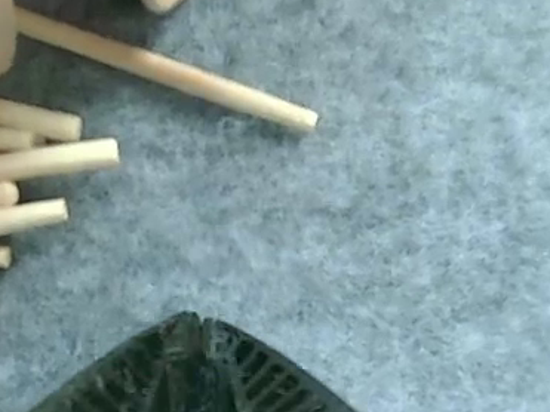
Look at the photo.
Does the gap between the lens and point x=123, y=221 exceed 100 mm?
yes
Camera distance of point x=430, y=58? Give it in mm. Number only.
158
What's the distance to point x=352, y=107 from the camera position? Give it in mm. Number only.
154
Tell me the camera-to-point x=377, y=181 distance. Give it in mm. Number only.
152
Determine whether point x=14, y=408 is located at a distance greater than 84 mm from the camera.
yes
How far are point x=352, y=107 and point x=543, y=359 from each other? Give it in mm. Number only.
69
